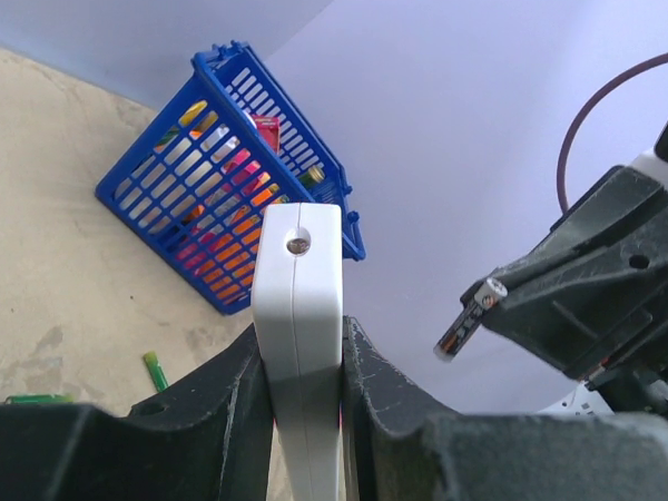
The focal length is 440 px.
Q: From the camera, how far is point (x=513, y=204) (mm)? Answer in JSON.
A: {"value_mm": 788}
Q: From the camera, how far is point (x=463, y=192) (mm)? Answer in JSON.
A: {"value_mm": 811}
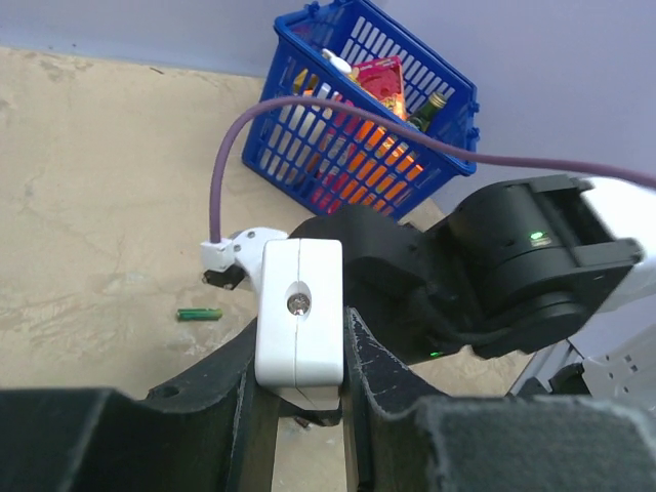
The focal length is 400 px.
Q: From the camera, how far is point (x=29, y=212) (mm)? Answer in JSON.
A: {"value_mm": 375}
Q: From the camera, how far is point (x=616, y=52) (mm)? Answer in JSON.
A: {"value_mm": 617}
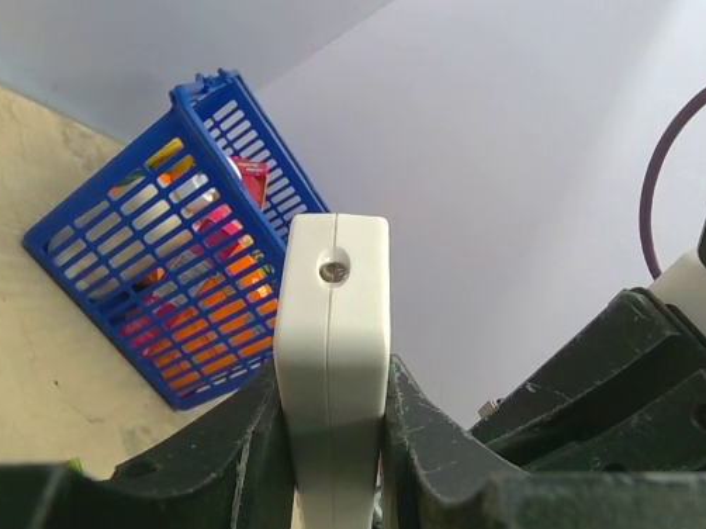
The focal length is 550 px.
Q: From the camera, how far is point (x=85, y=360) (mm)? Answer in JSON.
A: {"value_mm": 488}
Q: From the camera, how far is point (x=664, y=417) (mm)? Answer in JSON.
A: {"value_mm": 163}
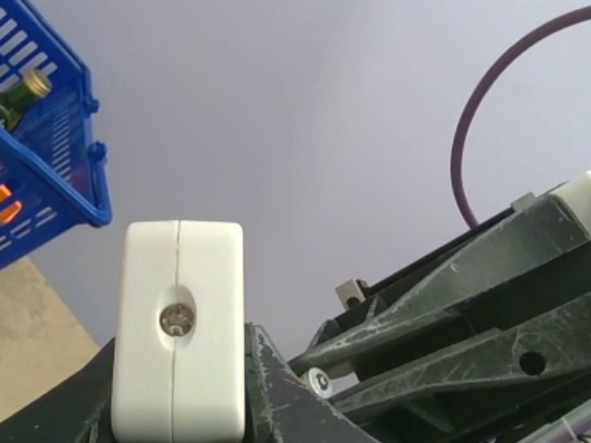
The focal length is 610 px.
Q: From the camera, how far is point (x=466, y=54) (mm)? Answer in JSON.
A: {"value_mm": 764}
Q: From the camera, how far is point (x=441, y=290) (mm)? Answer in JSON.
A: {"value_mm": 207}
